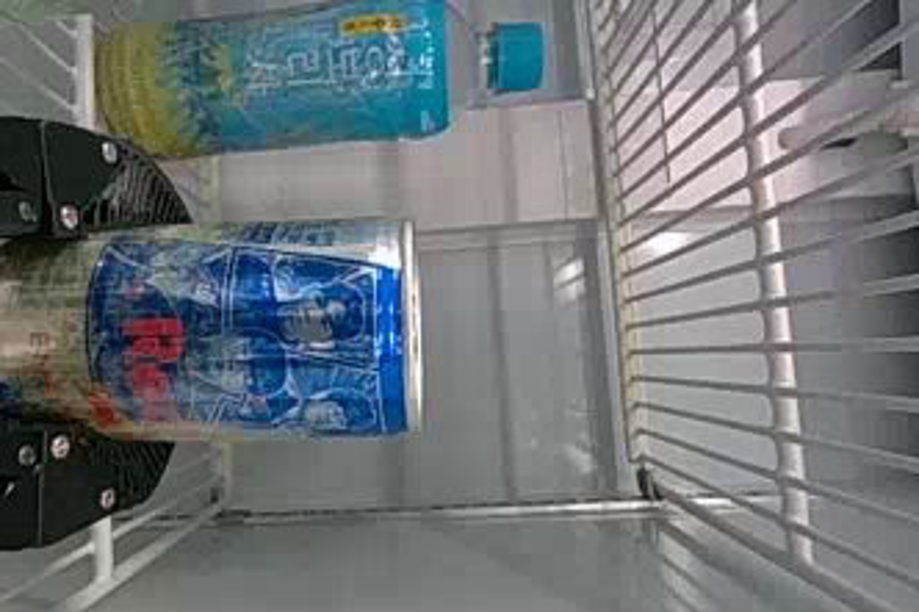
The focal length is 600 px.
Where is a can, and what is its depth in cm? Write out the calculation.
Location: (217, 330)
Edges: (143, 231), (149, 439)
Size in the image = √((149 − 143)² + (439 − 231)²) = 208 px
Real size ≈ 5.0 cm
Depth = focal length × real size ÷ size in the image = 600 × 5.0 ÷ 208 = 14.4 cm
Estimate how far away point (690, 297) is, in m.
0.408
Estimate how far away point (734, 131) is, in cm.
38.1
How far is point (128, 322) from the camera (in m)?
0.137
